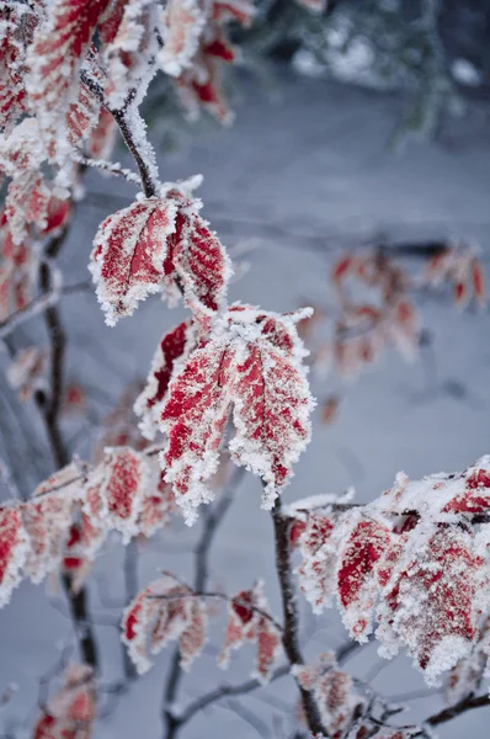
- nearer to lens (the frosted twig located at (107, 168) / the red leaf located at (197, 423)): red leaf
- Euclidean distance the frosted twig located at (107, 168) to the red leaf located at (197, 423) (inches): 3.9
- length of the red leaf located at (197, 423) (inches): 2.2
